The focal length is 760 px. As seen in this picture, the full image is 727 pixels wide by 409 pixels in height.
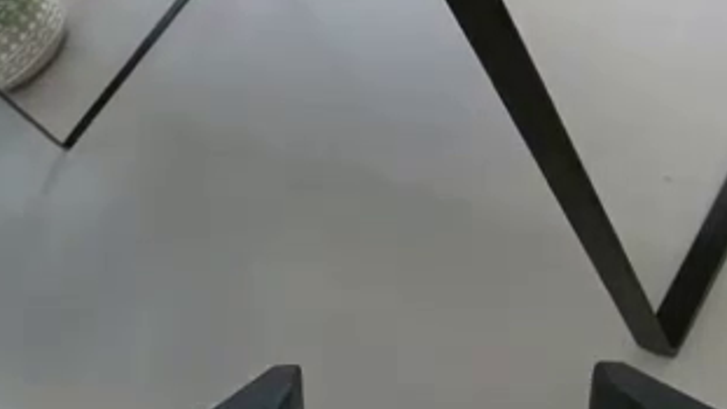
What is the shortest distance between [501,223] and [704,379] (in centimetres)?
9.5

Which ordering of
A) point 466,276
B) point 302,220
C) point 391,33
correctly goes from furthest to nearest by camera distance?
point 391,33, point 302,220, point 466,276

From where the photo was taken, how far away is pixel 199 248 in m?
0.36

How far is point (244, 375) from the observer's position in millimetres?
301

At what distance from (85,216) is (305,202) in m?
0.16

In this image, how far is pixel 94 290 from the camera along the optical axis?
15.36 inches

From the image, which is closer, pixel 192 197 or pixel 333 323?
pixel 333 323

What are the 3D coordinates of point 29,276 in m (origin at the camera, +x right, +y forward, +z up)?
(-0.186, 0.431, -0.041)

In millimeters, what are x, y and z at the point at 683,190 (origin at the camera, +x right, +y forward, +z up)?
(104, 248, 4)

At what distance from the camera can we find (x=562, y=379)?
23.0 centimetres

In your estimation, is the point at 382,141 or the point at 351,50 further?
the point at 351,50

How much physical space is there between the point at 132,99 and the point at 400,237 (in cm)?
26.0

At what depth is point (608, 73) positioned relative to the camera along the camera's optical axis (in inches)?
11.65

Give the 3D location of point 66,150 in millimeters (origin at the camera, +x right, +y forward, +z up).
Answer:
(-188, 498, 33)

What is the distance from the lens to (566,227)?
262mm

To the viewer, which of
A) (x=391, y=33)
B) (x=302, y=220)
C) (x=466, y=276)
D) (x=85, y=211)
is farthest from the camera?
(x=85, y=211)

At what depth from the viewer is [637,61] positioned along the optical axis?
0.29m

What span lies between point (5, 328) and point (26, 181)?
4.80 inches

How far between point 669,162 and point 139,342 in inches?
9.32

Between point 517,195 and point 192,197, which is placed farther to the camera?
point 192,197

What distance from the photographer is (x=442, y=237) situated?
29.1cm

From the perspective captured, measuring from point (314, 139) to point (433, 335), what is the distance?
13.7cm

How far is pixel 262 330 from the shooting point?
1.019 ft
